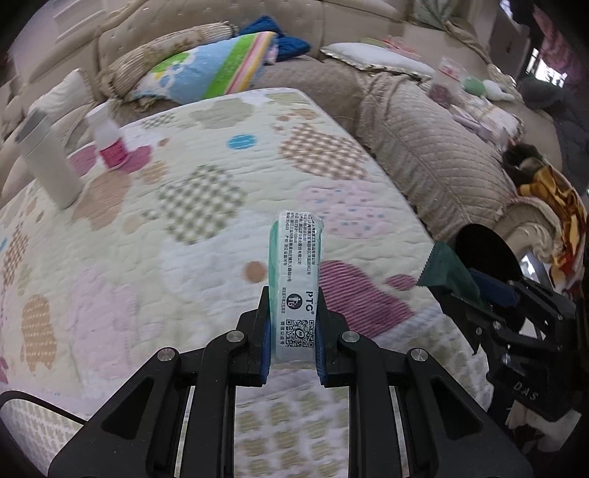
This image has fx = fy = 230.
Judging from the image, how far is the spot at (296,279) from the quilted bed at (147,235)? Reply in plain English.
It comes to 199 millimetres.
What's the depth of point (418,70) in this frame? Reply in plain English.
949 millimetres.
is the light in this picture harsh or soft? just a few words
soft, fairly even indoor light
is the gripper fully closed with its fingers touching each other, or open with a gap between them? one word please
open
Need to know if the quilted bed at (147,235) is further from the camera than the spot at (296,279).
yes
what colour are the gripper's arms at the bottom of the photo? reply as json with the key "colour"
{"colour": "black"}
